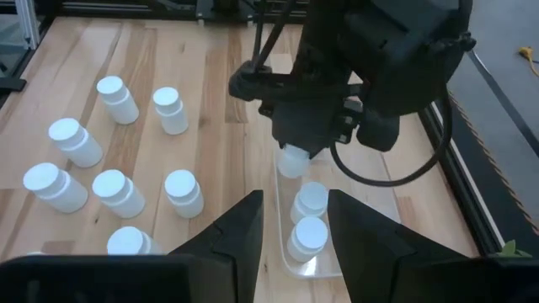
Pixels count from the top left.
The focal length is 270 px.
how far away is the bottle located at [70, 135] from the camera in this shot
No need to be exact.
14 inches
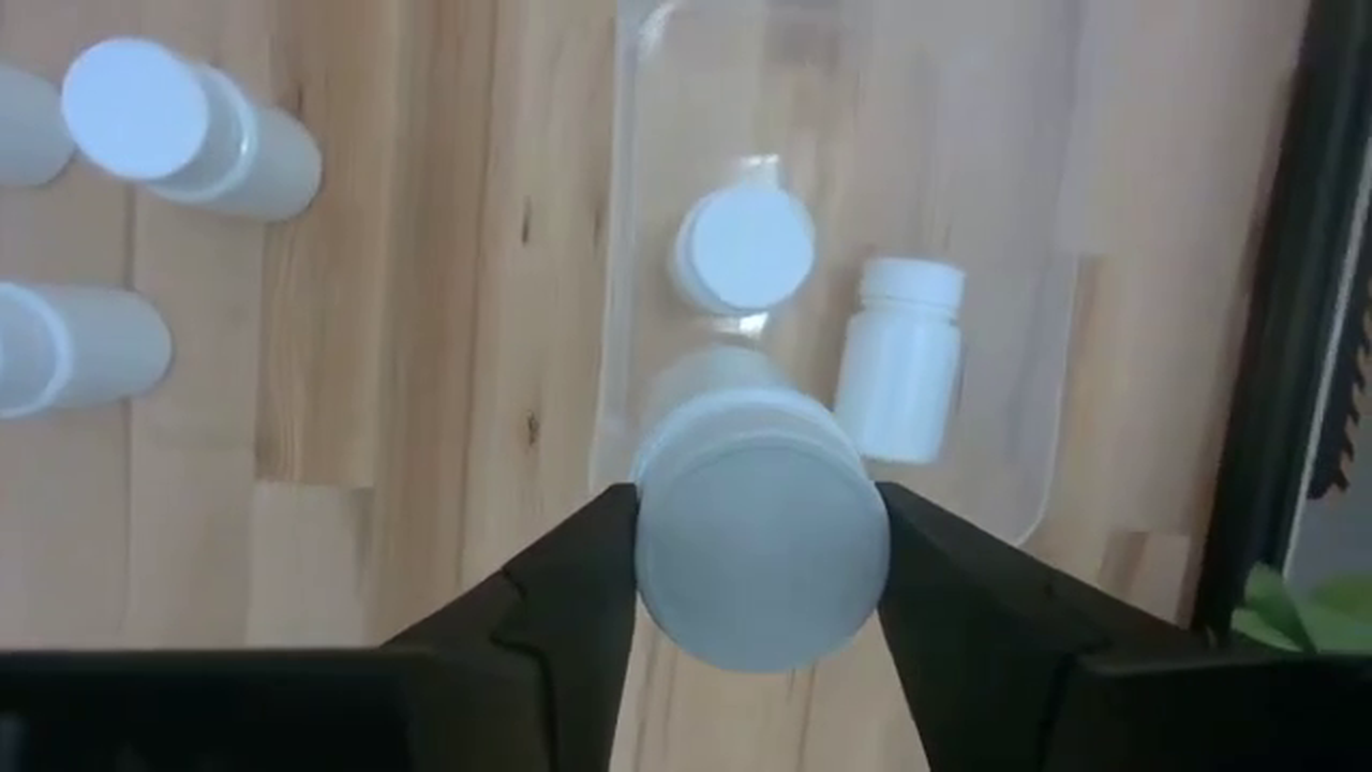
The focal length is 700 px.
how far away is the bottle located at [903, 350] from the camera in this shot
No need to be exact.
9 inches
